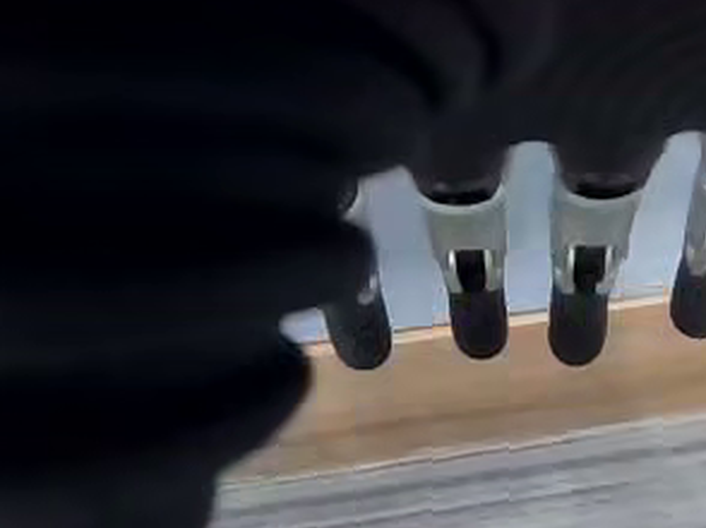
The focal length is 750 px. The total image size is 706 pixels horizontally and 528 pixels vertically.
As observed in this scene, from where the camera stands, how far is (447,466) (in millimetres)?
596

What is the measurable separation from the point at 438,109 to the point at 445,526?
0.55m

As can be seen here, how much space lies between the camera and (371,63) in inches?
2.63

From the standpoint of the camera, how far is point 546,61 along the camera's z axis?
84 mm

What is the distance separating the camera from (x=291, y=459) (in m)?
0.61

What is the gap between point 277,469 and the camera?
2.080ft

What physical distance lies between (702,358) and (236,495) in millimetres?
395

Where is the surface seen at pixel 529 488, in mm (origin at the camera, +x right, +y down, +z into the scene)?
(137, 176, 568)

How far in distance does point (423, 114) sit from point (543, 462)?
0.55m

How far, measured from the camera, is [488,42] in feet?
0.24

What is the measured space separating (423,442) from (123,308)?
0.56m

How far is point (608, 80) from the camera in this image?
0.292ft

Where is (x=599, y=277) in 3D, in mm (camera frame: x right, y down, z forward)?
(58, 3, 177)

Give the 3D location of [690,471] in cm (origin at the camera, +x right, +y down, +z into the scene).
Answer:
(25.8, 15.7, 53.8)

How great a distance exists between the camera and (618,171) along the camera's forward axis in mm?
110

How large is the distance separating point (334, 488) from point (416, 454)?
0.07m

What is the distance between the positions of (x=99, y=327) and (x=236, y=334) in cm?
1.2

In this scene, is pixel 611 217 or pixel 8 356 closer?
pixel 8 356

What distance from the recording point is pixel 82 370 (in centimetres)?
6.4
